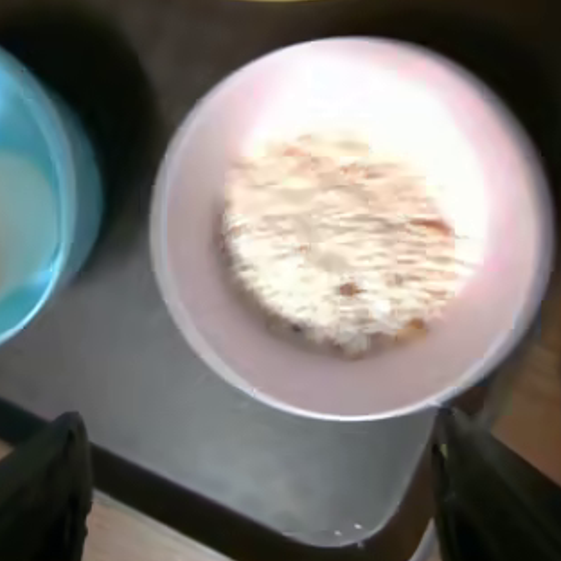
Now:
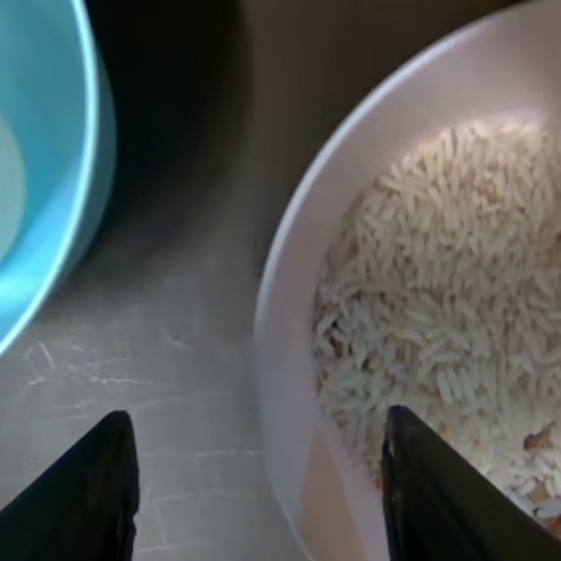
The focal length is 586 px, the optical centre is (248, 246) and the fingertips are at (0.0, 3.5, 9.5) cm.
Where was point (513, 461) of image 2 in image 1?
[335, 303]
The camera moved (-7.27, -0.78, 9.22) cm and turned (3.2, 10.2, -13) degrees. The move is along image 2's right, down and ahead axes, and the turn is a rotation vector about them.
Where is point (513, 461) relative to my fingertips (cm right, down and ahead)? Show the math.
Same point in image 1: (335, 303)
Lens distortion: small
Corrected for the turn = (335, 303) rotated by (-3.2, -10.2, 13) degrees = (212, 342)
Parallax in x = 212 - 513 = -301 px
Pixels from centre = 212 - 248 = -36 px
Depth = (focal length * move right - pixels from centre * move ahead) / parallax = (586 * (-7.27) - (-36) * 9.22) / (-301) = (-4260.22 - (-331.92)) / (-301) = -3928.3 / (-301) = 13.1 cm
Right of the camera = (x - centre x) * depth / focal length = (513 - 248) * 13.1 / 586 = 5.9 cm
Down from the camera = (y - centre y) * depth / focal length = (461 - 246) * 13.1 / 586 = 4.8 cm
Offset = (right, down, depth) - fingertips = (5.9, 4.8, 13.1) - (0.0, 3.5, 9.5) = (5.9, 1.3, 3.6) cm
Is that point where the fingertips would close? no
